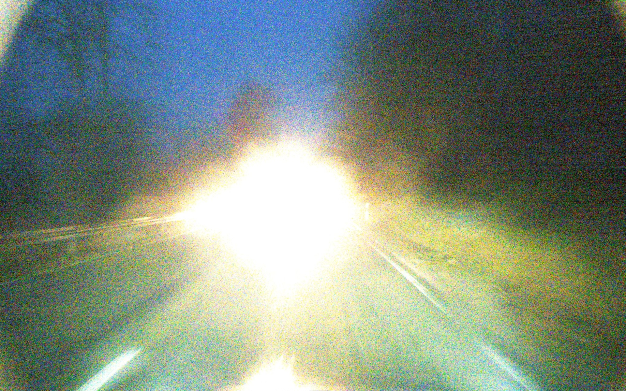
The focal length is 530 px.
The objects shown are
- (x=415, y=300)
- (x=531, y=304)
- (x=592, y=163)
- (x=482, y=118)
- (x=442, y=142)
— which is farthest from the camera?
(x=442, y=142)

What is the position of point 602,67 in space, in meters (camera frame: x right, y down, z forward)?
(6.59, -2.76, 12.20)

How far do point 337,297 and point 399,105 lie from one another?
2351 centimetres

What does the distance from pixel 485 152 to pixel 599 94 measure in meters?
9.56

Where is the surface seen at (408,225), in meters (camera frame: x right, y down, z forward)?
(3.46, 1.23, 20.24)

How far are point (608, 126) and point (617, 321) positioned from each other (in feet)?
27.8

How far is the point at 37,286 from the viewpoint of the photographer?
8.69 m

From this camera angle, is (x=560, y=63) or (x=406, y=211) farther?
(x=406, y=211)

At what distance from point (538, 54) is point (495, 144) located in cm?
816

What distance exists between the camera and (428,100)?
28.2 meters

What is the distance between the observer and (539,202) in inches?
614

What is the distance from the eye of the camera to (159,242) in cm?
1790

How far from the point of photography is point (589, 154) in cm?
1319

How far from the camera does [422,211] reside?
880 inches

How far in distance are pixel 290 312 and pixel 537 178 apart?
14139mm

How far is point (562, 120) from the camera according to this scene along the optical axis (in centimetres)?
1350

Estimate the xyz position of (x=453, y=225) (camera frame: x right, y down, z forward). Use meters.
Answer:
(4.08, 0.95, 15.86)

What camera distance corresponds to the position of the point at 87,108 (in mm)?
22749

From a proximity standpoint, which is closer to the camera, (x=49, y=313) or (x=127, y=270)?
(x=49, y=313)

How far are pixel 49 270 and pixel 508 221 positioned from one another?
1115cm

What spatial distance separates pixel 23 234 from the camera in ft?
36.1

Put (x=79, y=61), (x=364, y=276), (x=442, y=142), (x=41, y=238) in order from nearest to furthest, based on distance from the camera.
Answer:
(x=364, y=276)
(x=41, y=238)
(x=79, y=61)
(x=442, y=142)

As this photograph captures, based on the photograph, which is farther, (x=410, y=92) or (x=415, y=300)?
(x=410, y=92)
